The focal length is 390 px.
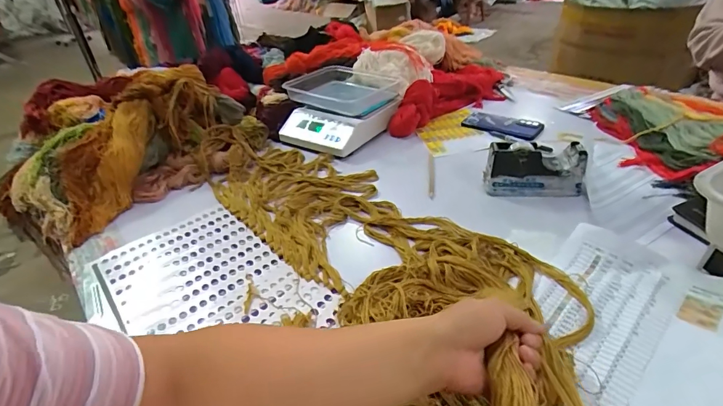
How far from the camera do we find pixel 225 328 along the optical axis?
1.079 ft

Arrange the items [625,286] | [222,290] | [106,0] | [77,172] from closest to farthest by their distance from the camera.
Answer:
[625,286]
[222,290]
[77,172]
[106,0]

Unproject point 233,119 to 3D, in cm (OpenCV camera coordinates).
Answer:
(-27.3, -18.0, 84.1)

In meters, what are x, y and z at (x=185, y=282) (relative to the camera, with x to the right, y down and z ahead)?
(-0.251, 0.113, 0.559)

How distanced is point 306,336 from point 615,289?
0.381m

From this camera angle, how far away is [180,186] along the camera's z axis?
30.02 inches

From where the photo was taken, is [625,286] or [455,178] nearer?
[625,286]

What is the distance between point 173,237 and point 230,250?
0.113 m

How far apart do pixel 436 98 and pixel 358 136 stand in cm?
23.1

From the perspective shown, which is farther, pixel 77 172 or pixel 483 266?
pixel 77 172

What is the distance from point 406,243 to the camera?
1.892 ft

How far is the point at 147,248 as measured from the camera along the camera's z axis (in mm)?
628

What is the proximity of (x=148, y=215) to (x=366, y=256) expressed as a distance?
1.363 feet

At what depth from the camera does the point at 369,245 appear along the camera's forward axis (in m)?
0.590

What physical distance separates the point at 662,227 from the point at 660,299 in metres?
0.162

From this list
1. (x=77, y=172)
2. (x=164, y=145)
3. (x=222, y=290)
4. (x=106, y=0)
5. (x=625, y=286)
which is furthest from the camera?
(x=106, y=0)

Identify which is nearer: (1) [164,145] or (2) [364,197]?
(2) [364,197]

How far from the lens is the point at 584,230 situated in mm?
552

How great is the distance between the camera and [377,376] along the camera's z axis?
0.317m

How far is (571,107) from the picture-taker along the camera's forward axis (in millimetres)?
898

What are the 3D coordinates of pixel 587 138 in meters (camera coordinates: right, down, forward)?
(0.444, -0.128, 0.774)

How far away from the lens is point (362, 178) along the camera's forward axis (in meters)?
0.733

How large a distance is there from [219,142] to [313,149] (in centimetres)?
19.3
